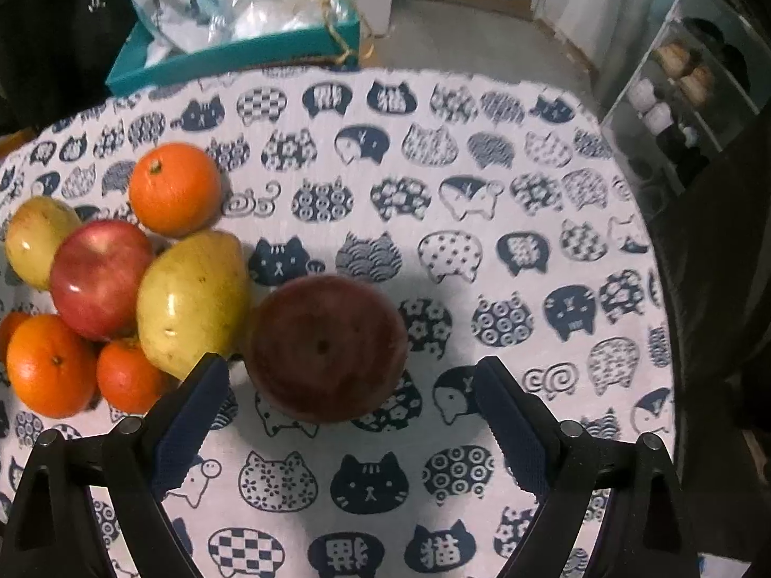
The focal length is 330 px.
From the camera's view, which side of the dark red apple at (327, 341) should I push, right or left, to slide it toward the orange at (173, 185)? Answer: right
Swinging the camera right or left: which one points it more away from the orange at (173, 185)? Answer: right
